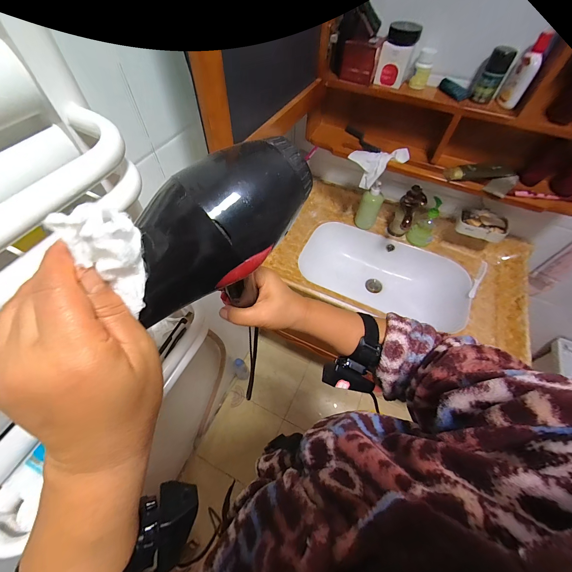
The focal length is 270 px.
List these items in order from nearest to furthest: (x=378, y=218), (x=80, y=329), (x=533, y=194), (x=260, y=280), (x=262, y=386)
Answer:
(x=80, y=329) → (x=260, y=280) → (x=533, y=194) → (x=378, y=218) → (x=262, y=386)

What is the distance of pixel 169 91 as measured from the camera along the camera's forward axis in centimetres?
44.5

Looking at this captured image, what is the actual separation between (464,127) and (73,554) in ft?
4.096

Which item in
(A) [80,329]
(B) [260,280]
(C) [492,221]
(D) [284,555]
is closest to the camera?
(A) [80,329]

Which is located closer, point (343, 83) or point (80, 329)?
point (80, 329)

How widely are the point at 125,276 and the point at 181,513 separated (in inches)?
7.63

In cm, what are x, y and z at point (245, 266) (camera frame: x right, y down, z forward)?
(-2.8, -1.4, 18.4)

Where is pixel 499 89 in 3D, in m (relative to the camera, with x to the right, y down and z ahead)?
(0.524, -0.482, 0.656)

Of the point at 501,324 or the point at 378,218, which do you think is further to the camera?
the point at 378,218

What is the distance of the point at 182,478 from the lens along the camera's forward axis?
1092 millimetres

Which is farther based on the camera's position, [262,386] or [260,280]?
[262,386]

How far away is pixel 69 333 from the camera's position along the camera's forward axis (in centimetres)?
12.9

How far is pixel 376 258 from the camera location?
1059 mm

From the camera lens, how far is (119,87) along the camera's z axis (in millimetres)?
374

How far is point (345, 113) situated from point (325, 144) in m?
0.205

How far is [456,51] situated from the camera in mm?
692

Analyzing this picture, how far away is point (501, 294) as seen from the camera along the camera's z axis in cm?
80.8

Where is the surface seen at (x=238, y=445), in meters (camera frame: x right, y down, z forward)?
(-0.230, 0.776, 1.300)

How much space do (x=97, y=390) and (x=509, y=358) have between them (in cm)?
36.2

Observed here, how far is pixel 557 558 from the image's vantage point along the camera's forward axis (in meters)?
0.114

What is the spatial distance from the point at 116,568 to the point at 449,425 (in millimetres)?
264

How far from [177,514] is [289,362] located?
4.353ft

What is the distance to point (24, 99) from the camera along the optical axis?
238mm
